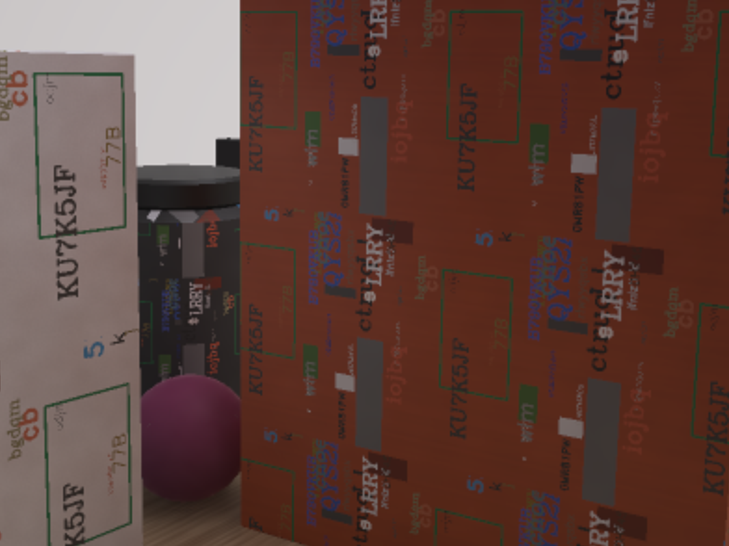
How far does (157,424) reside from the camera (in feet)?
1.431

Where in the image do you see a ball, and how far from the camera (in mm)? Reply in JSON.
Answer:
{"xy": [190, 437], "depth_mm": 434}

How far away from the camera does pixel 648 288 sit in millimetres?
324

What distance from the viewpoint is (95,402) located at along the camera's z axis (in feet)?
1.216

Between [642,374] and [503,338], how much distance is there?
0.052 metres

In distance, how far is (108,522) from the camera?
15.13 inches

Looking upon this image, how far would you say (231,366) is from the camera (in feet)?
1.637

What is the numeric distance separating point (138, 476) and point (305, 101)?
0.159 meters

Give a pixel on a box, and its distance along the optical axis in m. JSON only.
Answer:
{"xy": [2, 325], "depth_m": 0.338}

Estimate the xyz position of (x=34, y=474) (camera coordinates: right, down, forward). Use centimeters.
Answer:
(-11.5, 7.0, 35.7)

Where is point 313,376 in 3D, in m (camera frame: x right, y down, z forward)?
(-0.020, 0.042, 0.403)

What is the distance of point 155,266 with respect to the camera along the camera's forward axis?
1.555 ft

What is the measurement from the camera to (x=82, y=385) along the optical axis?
365 millimetres

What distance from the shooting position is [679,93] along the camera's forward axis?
30.7 cm
